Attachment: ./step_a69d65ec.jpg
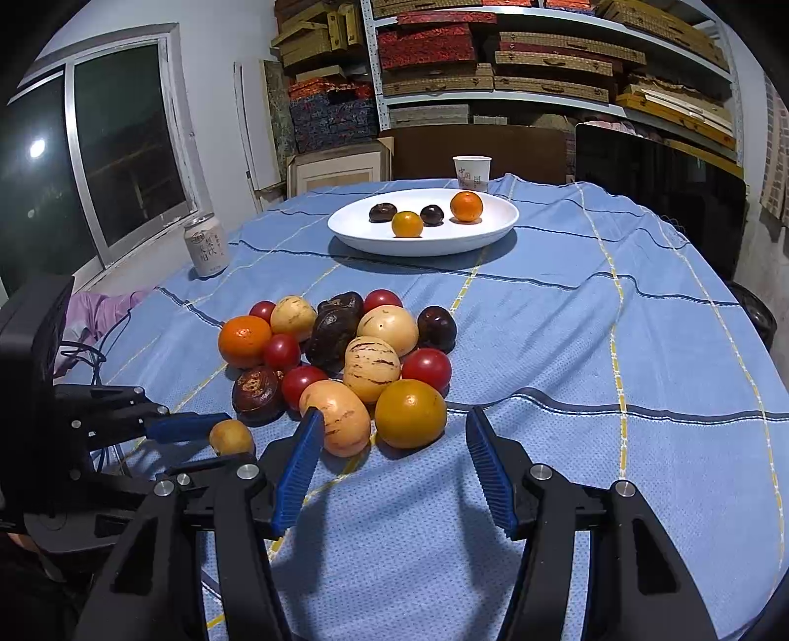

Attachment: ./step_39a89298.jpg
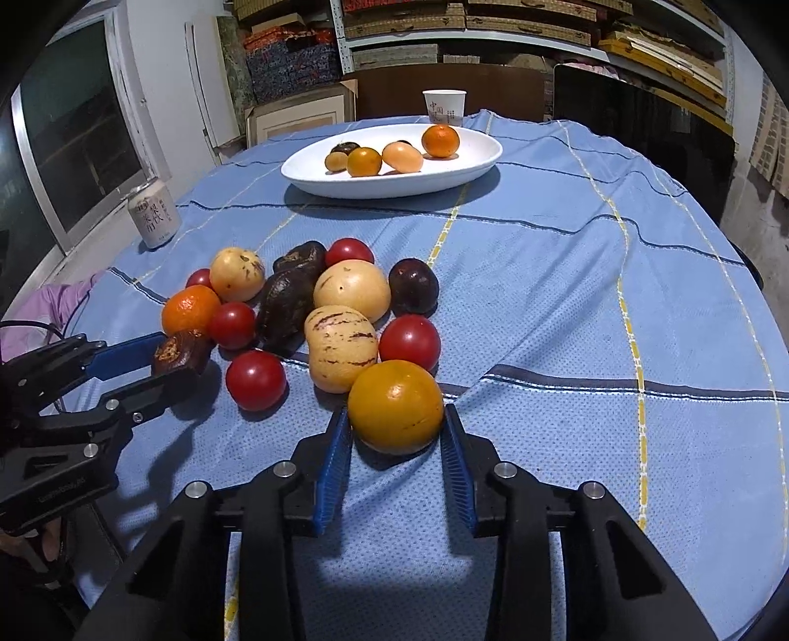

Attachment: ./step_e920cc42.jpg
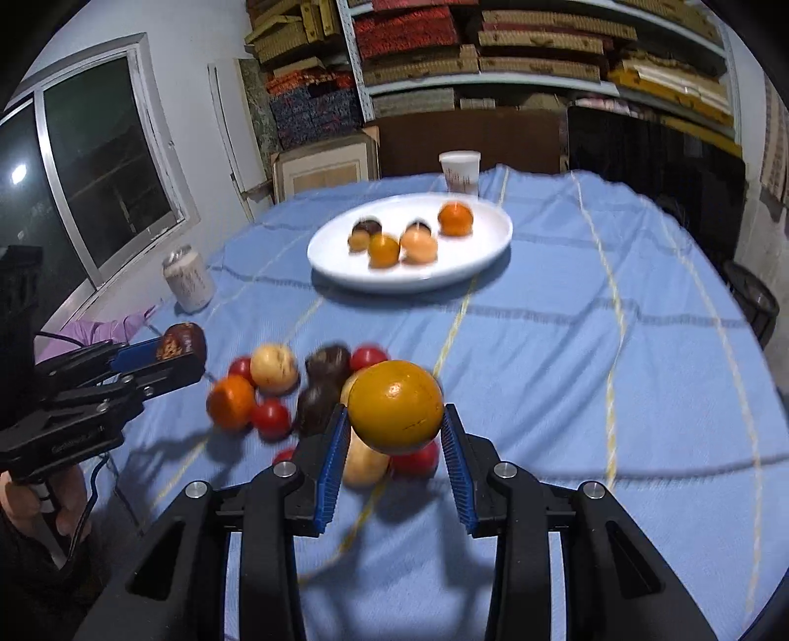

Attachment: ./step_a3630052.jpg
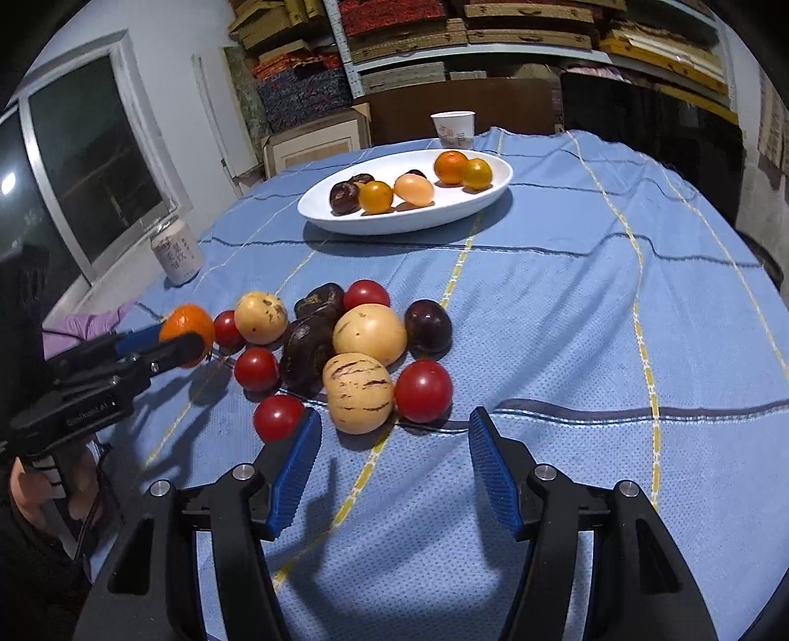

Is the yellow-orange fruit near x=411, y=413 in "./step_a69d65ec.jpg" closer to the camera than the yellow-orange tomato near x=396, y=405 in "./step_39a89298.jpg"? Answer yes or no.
No.
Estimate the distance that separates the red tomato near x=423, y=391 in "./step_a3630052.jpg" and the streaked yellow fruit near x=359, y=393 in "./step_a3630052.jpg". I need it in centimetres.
Approx. 2.9 cm.
